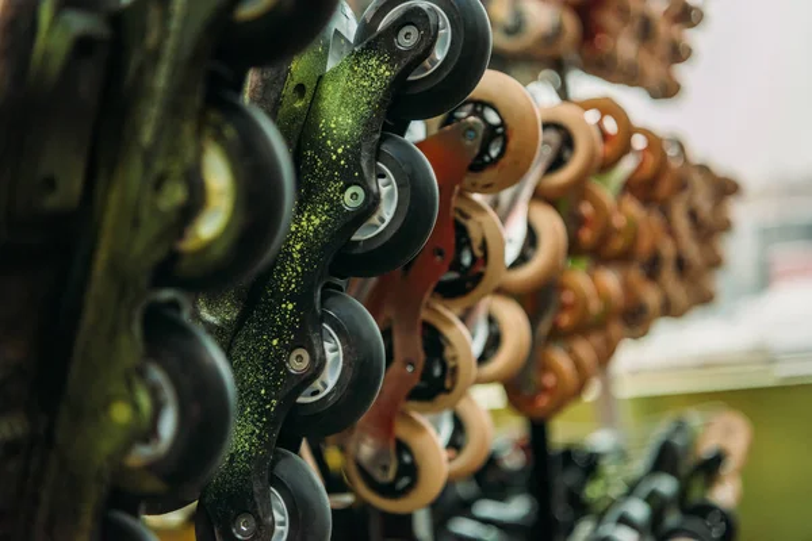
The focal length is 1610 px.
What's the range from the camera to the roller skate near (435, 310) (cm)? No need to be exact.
106 cm
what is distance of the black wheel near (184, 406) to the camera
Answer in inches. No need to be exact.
26 in
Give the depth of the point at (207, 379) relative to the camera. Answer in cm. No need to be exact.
66 cm
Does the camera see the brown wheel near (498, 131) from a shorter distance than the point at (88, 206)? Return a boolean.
False
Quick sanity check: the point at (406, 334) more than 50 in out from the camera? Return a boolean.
False
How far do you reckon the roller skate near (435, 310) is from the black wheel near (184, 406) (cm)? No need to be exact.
42 cm
